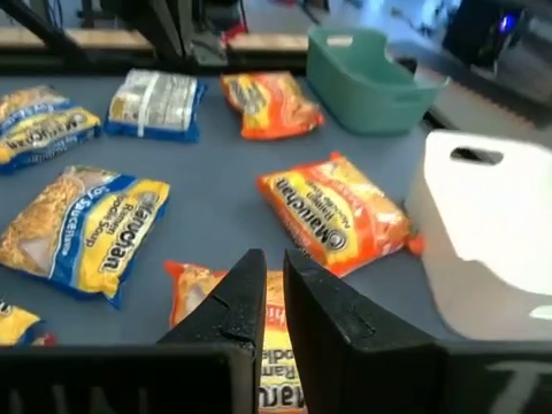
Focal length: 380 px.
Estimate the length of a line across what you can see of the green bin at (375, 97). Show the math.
Real size ≈ 19.7 cm
Edges: (309, 43), (419, 120)
Apparent size = √((419 − 309)² + (120 − 43)²) = 134 px
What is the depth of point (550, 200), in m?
0.36
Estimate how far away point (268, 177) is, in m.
0.38
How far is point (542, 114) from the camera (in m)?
2.65
